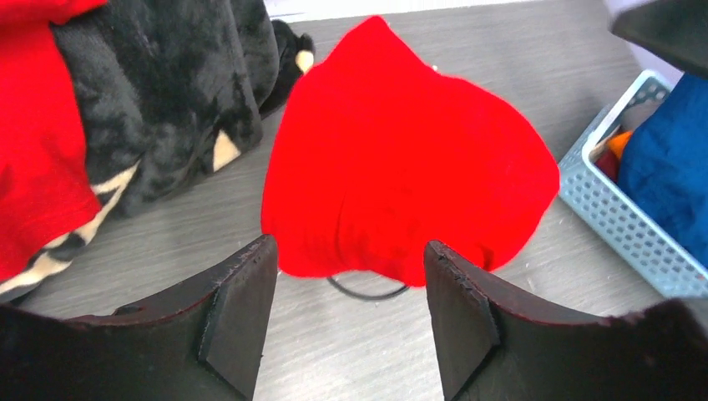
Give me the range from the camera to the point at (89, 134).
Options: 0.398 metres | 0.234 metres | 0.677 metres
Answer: 0.234 metres
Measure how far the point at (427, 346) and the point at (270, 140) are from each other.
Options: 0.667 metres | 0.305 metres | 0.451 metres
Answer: 0.305 metres
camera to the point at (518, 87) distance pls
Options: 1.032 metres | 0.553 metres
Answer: 0.553 metres
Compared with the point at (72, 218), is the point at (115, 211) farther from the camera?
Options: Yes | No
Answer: Yes
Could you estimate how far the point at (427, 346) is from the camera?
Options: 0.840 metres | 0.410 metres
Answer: 0.410 metres
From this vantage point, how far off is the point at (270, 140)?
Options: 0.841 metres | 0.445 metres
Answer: 0.445 metres
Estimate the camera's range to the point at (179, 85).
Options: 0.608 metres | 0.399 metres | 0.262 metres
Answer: 0.262 metres
